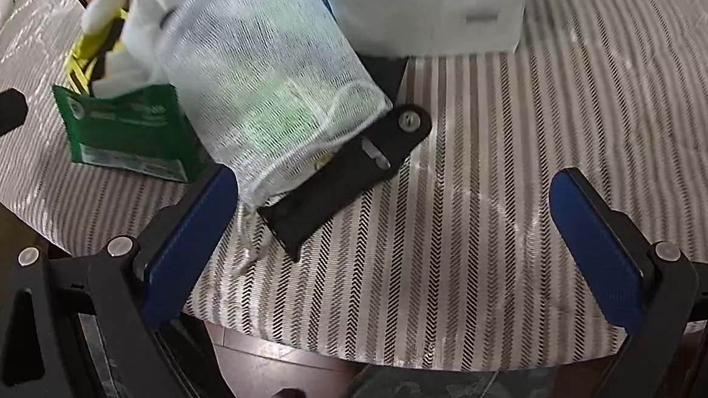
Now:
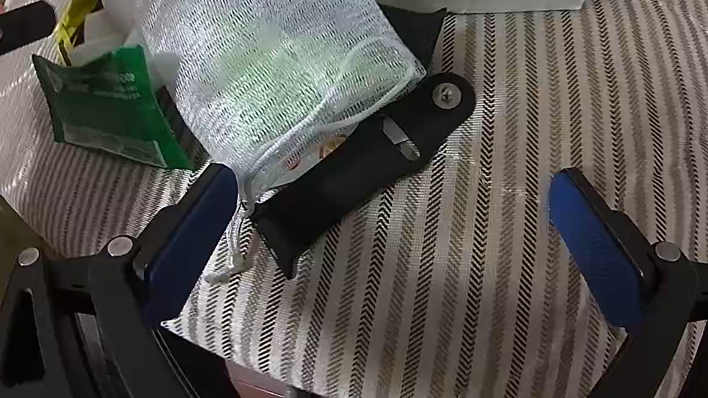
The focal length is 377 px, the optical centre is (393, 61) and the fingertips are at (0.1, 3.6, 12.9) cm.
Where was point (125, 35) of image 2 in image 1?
[148, 71]
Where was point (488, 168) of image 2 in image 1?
[441, 174]
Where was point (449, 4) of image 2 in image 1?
[411, 51]
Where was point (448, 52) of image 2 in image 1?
[410, 88]
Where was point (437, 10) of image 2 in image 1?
[402, 57]
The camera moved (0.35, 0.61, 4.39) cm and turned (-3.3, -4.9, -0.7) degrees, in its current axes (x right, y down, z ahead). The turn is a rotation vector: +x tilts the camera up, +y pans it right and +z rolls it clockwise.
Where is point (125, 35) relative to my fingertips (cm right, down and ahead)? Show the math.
In image 1: (148, 71)
Lens distortion: too large to triangulate
Estimated depth ≈ 13.9 cm
Right of the camera ≈ -12.1 cm
Down from the camera ≈ -1.2 cm
Offset = (right, down, depth) − fingertips = (-12.1, -1.2, 13.9) − (0.1, 3.6, 12.9) = (-12.2, -4.8, 1.0) cm
Would closing now pinch that exact spot? no
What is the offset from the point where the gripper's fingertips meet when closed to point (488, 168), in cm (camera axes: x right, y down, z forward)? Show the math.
In image 1: (441, 174)
Lens distortion: too large to triangulate
Estimated depth ≈ 11.8 cm
Right of the camera ≈ 3.1 cm
Down from the camera ≈ 3.5 cm
Offset = (right, down, depth) − fingertips = (3.1, 3.5, 11.8) − (0.1, 3.6, 12.9) = (3.0, -0.1, -1.1) cm
Would closing now pinch that exact spot? maybe
